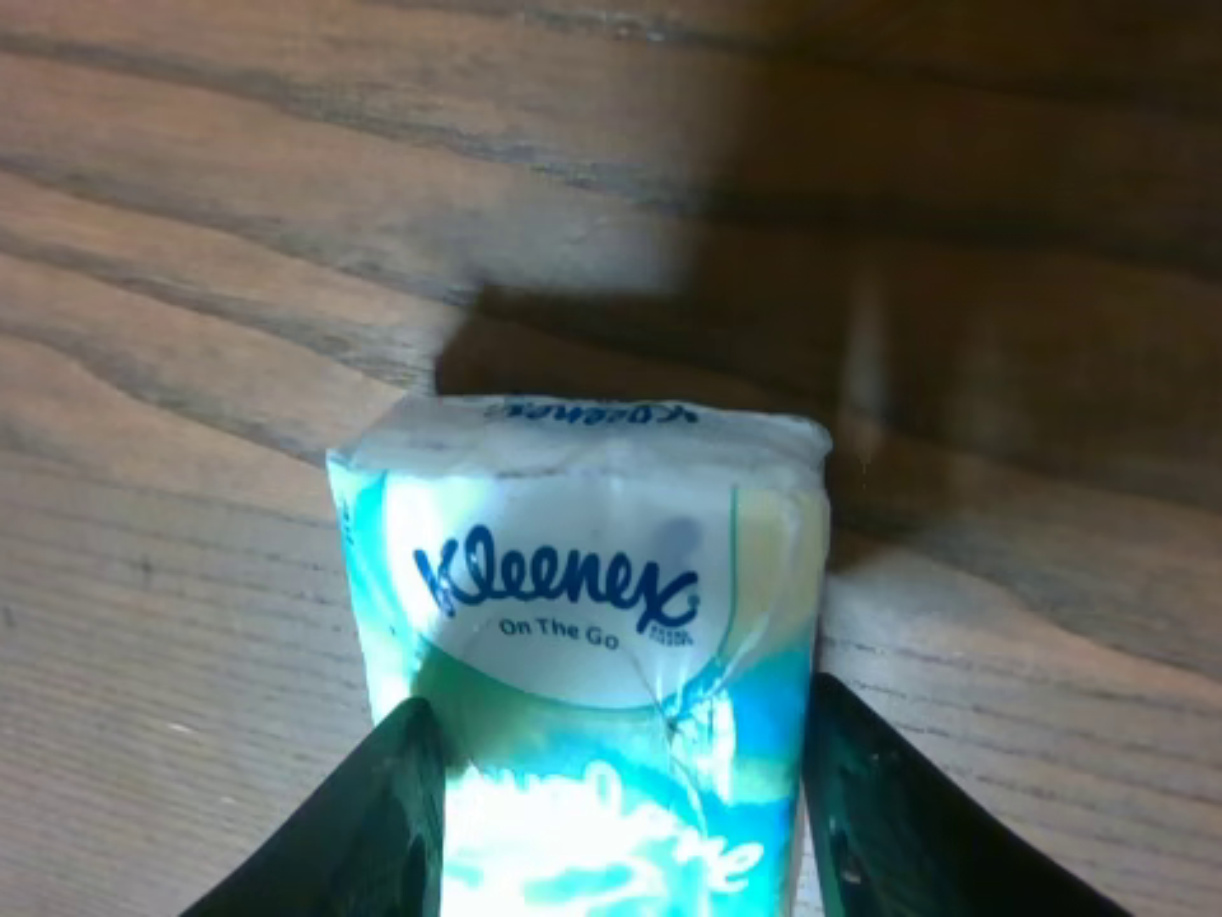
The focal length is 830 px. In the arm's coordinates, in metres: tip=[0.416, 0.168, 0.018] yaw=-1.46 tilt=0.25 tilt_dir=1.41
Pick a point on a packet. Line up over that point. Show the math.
Packet: pixel (586, 536)
Spot straight below the gripper: (596, 758)
Offset right in the image ≈ -0.001 m
Offset up in the image ≈ 0.029 m
Image right, in the arm's axes = (cos(yaw), sin(yaw)) = (cos(-1.46), sin(-1.46)) = (0.111, -0.994)
Image up, in the arm's axes = (-sin(yaw), cos(yaw)) = (0.994, 0.111)
Move = offset right × image right + offset up × image up = -0.001 × (0.111, -0.994) + 0.029 × (0.994, 0.111) = (0.029, 0.004) m
Goal = tip + move = (0.416, 0.168) + (0.029, 0.004) = (0.445, 0.172) m
Distance to move = √(0.029² + 0.004²) = 0.029 m
Lined up before moving (within 0.02 m)? 0.029 ≥ 0.02, so no
